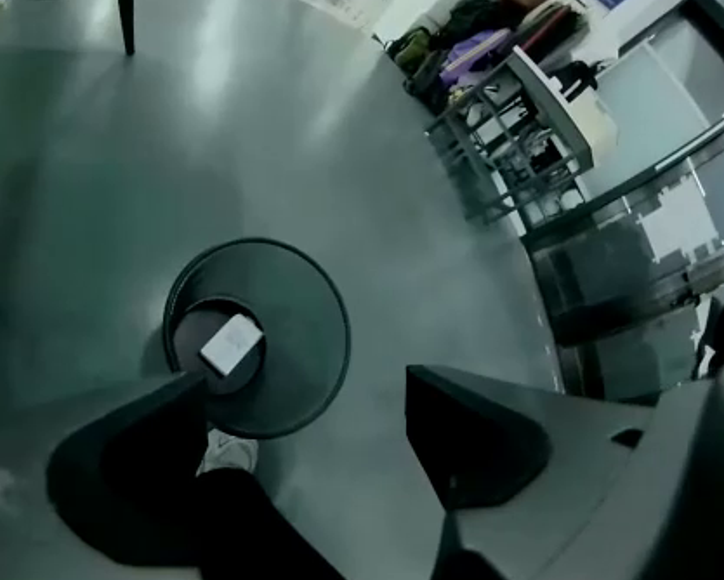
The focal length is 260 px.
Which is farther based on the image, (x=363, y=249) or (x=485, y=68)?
(x=485, y=68)

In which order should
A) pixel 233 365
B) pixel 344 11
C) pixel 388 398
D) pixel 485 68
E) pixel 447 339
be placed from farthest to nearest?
pixel 344 11 > pixel 485 68 > pixel 447 339 > pixel 388 398 > pixel 233 365

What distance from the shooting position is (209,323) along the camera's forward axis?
0.450 meters

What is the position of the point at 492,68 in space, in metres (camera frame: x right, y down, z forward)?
(1.088, -1.598, 1.532)

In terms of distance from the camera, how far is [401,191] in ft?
3.628

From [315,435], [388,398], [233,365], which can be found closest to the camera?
[233,365]

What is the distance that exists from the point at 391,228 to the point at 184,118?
2.542ft

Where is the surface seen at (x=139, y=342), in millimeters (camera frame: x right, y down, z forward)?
(-391, 114, 372)

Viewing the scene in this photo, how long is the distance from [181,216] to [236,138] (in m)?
0.318

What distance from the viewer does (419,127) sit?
1.552 m

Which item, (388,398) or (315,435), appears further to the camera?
(388,398)

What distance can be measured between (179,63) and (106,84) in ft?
0.887

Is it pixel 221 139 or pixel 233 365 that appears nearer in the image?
pixel 233 365

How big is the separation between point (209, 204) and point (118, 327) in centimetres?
33.6

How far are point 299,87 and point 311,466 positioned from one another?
1.294m

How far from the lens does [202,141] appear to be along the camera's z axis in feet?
1.745

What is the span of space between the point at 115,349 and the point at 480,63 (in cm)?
250.2

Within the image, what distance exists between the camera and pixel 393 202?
40.62 inches

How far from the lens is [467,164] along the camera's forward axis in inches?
75.20

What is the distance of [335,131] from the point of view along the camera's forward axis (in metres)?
0.930

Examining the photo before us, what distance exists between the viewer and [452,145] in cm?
180.9

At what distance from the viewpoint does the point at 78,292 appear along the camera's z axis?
30.6cm

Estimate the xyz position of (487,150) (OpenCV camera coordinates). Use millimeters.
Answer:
(1152, -1174, 2079)
